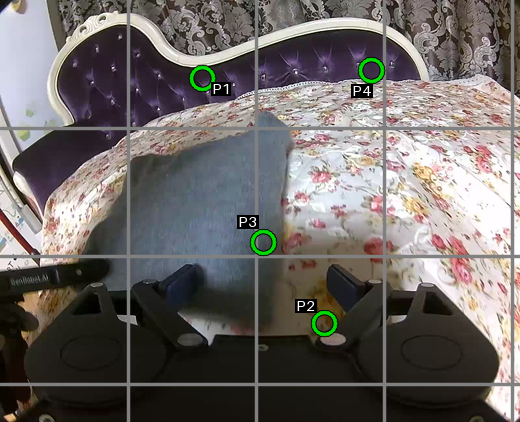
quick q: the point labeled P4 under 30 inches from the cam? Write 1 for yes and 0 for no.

1

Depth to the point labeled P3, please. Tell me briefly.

I'd estimate 5.8 inches.

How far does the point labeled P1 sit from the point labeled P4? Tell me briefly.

I'd say 20.1 inches.

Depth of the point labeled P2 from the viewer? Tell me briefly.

Close to 5.0 inches.

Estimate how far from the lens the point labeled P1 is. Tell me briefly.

That's 26.3 inches.

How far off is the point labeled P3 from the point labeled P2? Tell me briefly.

~2.4 inches

